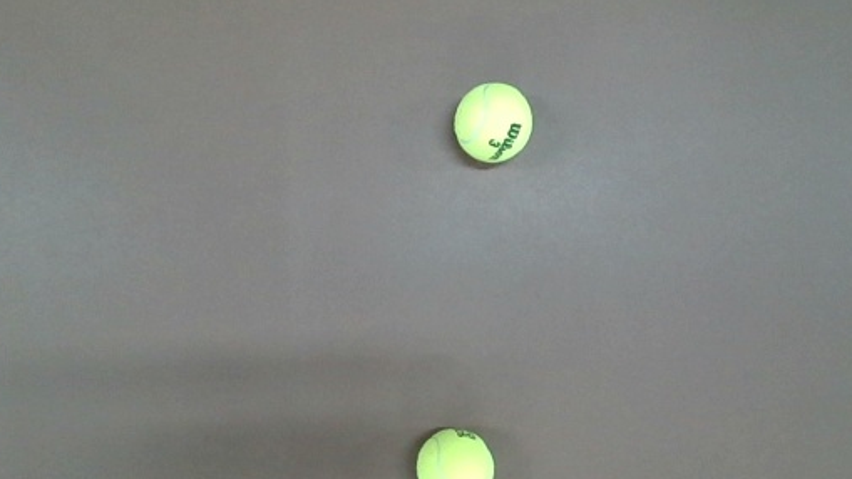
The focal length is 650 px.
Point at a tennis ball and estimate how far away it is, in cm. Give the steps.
Location: (494, 119)
Edge pixels: (492, 84), (492, 163)
Span in pixels = 163 - 84 = 79 px
Physical span ≈ 6.6 cm
Distance from the camera = focal length * physical span / span in pixels = 650 * 6.6 / 79 = 54.3 cm
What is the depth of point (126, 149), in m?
0.59
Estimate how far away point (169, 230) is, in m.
0.59
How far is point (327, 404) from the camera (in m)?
0.60
